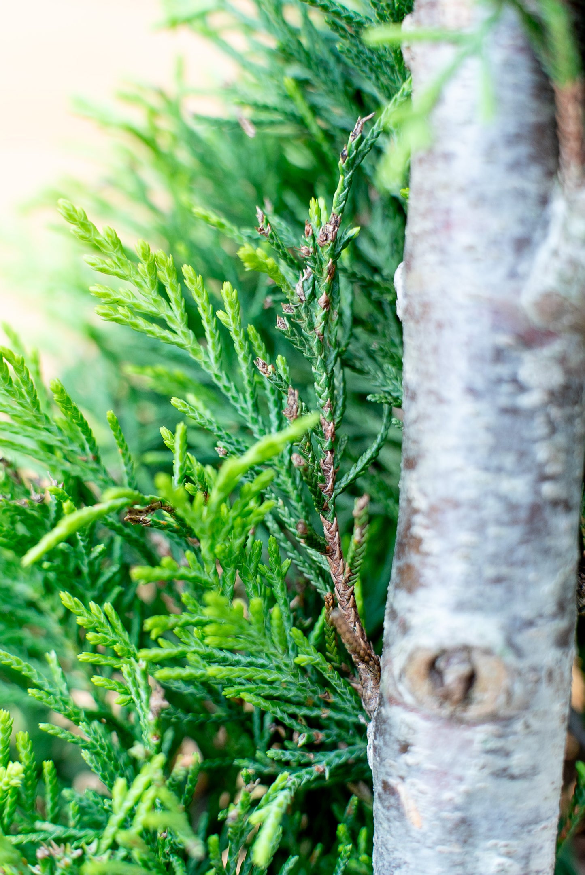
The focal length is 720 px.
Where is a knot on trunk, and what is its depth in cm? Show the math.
Position in the image: (456, 683)
Opposite edges: (398, 674), (512, 691)
Size in the image = √((512 - 398)² + (691 - 674)²) = 115 px
Actual size ≈ 1.7 cm
Depth = focal length · actual size / size in the image = 720 · 1.7 / 115 = 10.6 cm
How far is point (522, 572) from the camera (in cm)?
10.3
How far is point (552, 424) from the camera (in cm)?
10.2
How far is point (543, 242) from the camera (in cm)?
9.7
